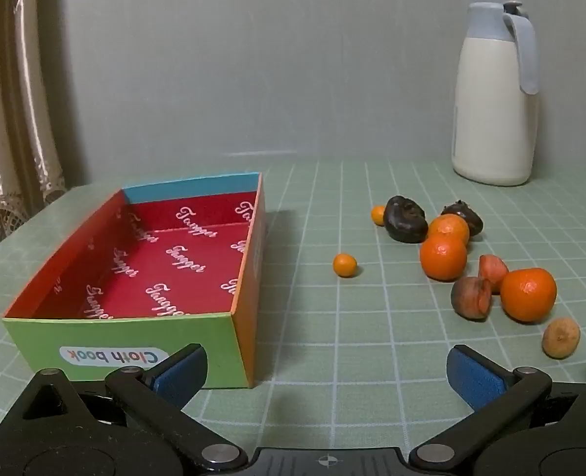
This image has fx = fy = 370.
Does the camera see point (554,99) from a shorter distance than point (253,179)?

no

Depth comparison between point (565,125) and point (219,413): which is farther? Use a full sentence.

Comparing how far point (565,125) and point (219,413) are from the camera, the farther is point (565,125).

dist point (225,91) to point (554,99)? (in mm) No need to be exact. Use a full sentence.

Point (225,91) and point (554,99) are 577 mm apart.

